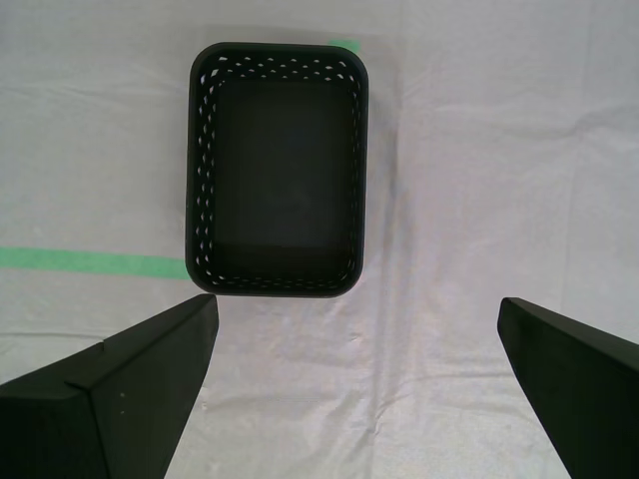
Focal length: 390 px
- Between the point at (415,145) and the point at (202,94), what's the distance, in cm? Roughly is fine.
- 19 centimeters
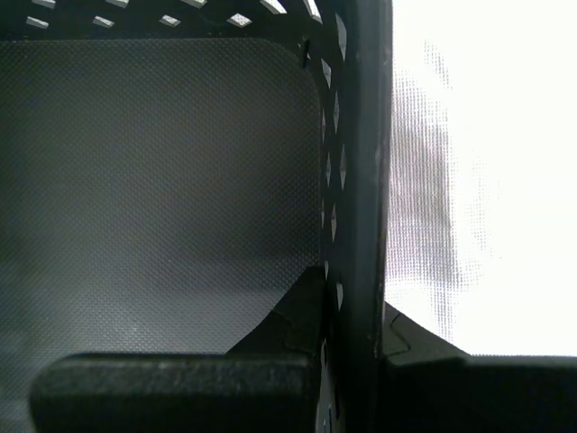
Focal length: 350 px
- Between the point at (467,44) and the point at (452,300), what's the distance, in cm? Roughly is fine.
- 8 centimeters
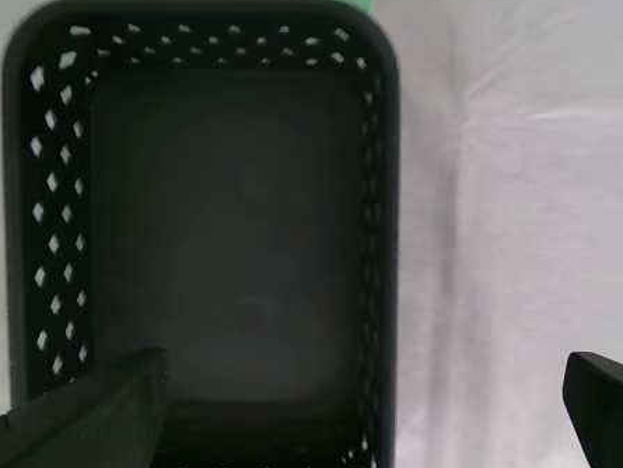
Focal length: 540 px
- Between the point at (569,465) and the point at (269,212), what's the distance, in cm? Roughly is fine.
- 18 centimeters
